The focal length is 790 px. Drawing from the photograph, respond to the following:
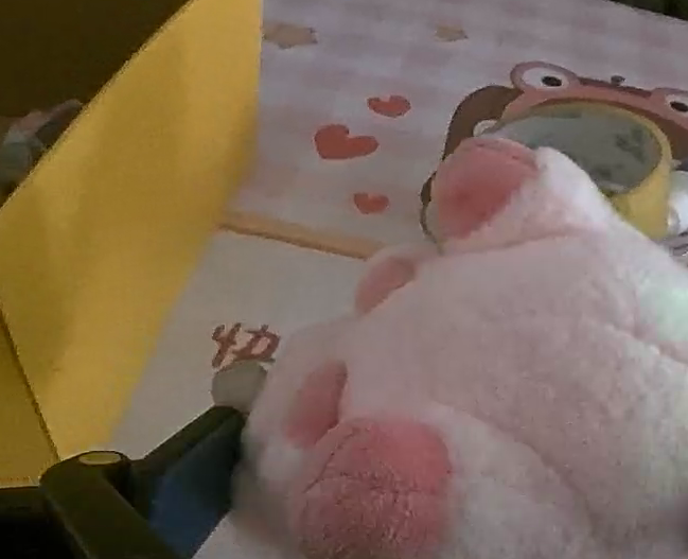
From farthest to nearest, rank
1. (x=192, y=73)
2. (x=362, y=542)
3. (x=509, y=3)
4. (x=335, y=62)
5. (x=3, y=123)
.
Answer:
(x=509, y=3)
(x=335, y=62)
(x=3, y=123)
(x=192, y=73)
(x=362, y=542)

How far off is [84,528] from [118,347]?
0.630 ft

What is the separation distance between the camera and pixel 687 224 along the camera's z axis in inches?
14.00

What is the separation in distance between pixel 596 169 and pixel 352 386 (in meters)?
0.249

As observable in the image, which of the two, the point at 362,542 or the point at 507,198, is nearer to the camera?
the point at 362,542

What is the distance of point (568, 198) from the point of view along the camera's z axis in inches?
4.68

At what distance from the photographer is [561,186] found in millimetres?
120

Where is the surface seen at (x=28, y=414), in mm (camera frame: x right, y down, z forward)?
(-92, 39, 215)

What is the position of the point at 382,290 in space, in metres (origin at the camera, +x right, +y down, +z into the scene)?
(0.006, 0.002, 0.124)

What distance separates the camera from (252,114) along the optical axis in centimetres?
37.9

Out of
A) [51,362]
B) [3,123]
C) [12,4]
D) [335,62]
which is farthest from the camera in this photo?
[335,62]

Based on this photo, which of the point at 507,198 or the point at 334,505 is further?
the point at 507,198

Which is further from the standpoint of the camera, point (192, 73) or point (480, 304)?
point (192, 73)

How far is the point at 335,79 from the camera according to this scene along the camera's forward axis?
0.467m

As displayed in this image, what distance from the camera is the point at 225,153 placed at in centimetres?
34.9

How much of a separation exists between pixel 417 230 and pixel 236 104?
0.335ft

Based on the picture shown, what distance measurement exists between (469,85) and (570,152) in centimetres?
14.7

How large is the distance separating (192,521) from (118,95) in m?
0.154

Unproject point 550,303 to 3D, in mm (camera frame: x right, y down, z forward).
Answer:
(28, 4, 107)

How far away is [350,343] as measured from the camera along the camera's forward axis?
0.119 metres

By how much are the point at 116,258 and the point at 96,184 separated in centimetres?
3.3

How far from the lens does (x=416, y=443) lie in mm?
97

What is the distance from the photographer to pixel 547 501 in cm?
9.8
